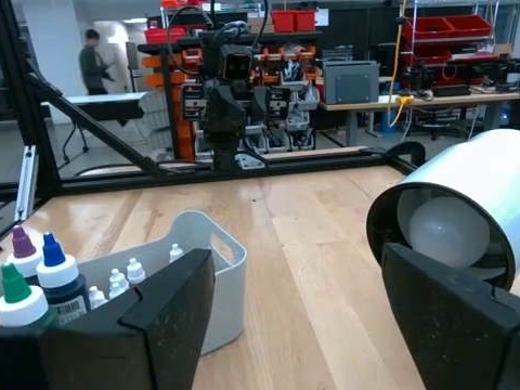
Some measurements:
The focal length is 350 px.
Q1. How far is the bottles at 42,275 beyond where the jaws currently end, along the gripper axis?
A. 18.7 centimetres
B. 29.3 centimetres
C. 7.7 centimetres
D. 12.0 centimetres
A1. D. 12.0 centimetres

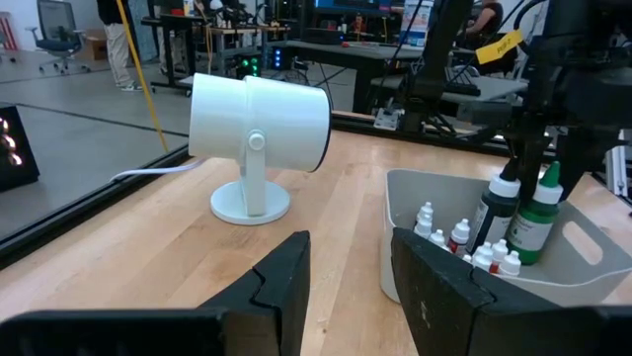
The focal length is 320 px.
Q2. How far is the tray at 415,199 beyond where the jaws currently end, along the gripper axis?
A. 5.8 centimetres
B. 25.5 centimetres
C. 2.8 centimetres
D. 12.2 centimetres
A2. B. 25.5 centimetres

